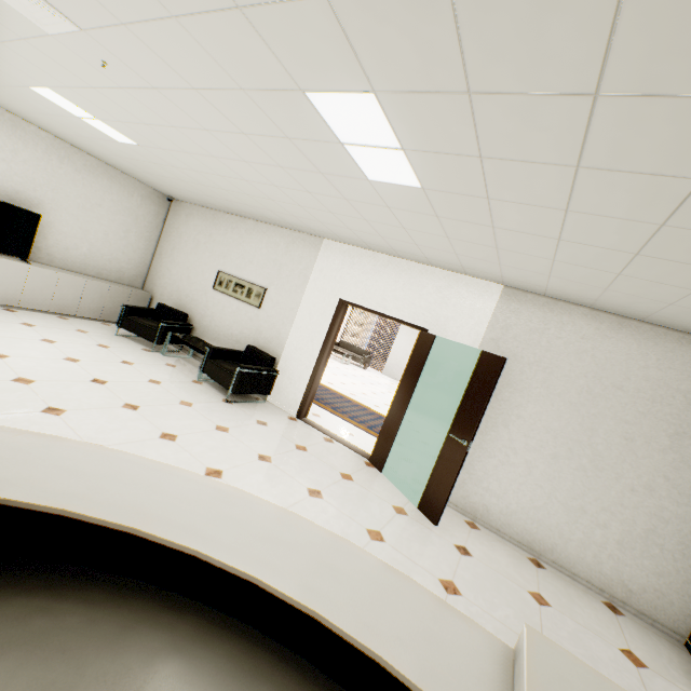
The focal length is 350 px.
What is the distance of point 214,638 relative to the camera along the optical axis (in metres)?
1.12

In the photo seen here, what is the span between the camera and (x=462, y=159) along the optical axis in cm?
210

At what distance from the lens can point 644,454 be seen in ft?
12.4

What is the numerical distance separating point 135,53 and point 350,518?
13.5 feet

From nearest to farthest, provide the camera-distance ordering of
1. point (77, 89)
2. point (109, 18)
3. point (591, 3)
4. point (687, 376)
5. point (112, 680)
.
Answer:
point (112, 680)
point (591, 3)
point (109, 18)
point (77, 89)
point (687, 376)

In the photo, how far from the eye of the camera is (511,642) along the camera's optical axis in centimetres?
262

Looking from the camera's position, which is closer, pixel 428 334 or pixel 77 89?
pixel 77 89

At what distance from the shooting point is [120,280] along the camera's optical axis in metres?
7.63

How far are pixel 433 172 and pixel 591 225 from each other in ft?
3.61

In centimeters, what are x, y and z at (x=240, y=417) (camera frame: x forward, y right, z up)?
(494, -150, -103)

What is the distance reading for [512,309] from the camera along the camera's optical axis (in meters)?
4.50

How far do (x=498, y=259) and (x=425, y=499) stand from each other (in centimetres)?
286

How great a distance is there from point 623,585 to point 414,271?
4432mm

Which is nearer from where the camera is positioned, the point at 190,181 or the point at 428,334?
the point at 428,334

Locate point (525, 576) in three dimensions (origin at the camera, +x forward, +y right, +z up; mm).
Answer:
(3623, 1885, -2417)

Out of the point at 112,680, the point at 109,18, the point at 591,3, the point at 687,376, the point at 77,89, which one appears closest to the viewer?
the point at 112,680

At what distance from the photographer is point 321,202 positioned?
400cm

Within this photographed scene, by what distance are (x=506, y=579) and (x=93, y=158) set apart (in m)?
9.14

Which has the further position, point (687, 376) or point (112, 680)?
point (687, 376)

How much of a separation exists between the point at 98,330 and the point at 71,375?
2.59 meters

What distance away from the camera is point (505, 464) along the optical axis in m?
4.36

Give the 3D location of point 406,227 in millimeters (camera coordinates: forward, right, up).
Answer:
(3738, 660, 1279)

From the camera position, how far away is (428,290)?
5031mm
